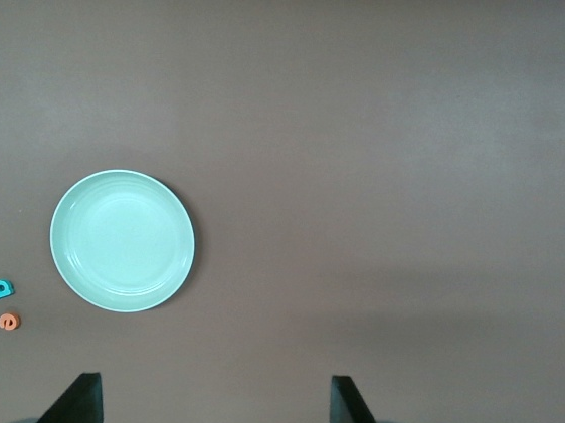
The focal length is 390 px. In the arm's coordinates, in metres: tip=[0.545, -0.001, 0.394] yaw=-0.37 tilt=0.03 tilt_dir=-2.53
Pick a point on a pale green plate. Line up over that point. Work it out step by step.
Pale green plate: pixel (121, 228)
Where the gripper would land: (240, 245)
Error right in the picture ≈ -0.168 m
Error up in the picture ≈ 0.027 m
Picture right, in the arm's axes = (cos(yaw), sin(yaw)) = (cos(-0.37), sin(-0.37)) = (0.932, -0.362)
Picture up, in the arm's axes = (-sin(yaw), cos(yaw)) = (0.362, 0.932)
Move = error right * picture right + error up * picture up = -0.168 * (0.932, -0.362) + 0.027 * (0.362, 0.932) = (-0.147, 0.086) m
Target = tip + move = (0.545, -0.001) + (-0.147, 0.086) = (0.398, 0.085) m
Distance to move = sqrt((-0.147)^2 + 0.086^2) = 0.170 m
Lined up before moving (within 0.02 m)? 0.170 >= 0.02, so no
